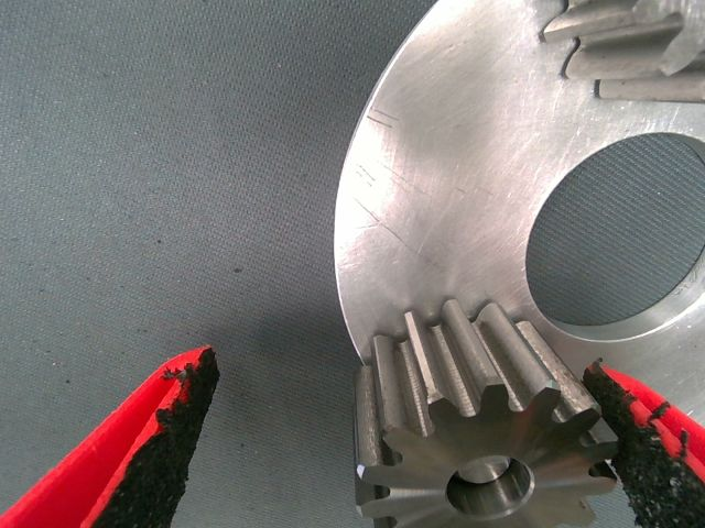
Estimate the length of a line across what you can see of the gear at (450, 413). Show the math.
Physical size ≈ 4.5 cm
Edges: (356, 413), (599, 413)
Size in the image = 599 - 356 = 243 px
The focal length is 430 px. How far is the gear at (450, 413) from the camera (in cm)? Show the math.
Depth = focal length × physical size / size in the image = 430 × 4.5 / 243 = 8.0 cm
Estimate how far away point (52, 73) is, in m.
0.082
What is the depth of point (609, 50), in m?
0.076
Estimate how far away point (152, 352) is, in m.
0.105
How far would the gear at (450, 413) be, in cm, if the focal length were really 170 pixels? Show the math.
Depth = focal length × physical size / size in the image = 170 × 4.5 / 243 = 3.1 cm
